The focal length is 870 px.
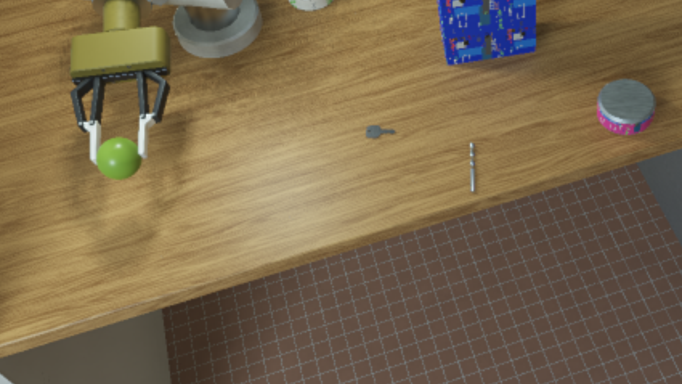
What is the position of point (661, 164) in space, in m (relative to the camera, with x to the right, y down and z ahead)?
(0.762, -0.063, 1.987)

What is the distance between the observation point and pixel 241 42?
1.43m

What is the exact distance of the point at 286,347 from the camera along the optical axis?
2.07 meters

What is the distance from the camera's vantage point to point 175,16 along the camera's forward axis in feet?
4.81

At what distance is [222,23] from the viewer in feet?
4.67

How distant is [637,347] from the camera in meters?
1.90

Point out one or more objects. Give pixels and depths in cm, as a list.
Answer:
- ball (119,158): 120.2 cm

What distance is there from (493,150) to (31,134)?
2.316 feet

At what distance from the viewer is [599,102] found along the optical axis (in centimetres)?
122.6

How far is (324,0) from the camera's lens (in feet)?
4.79

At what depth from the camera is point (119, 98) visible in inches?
56.39

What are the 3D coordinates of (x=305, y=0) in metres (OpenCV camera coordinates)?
(-0.056, -0.316, 1.452)
